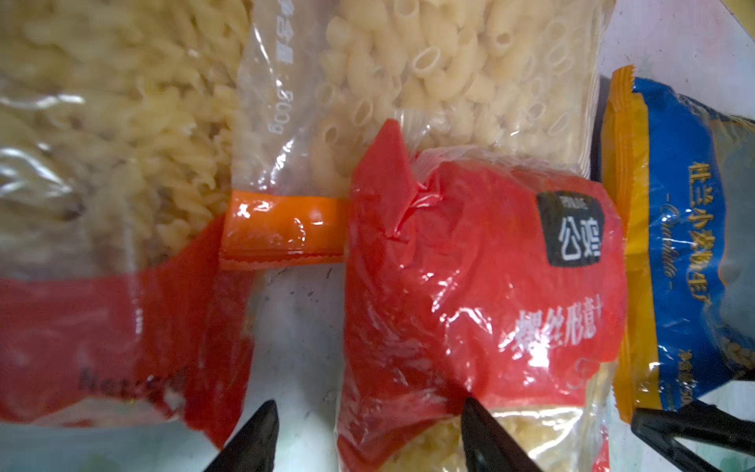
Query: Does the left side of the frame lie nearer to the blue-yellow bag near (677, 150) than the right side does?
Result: no
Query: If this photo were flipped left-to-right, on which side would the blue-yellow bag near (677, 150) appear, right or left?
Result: left
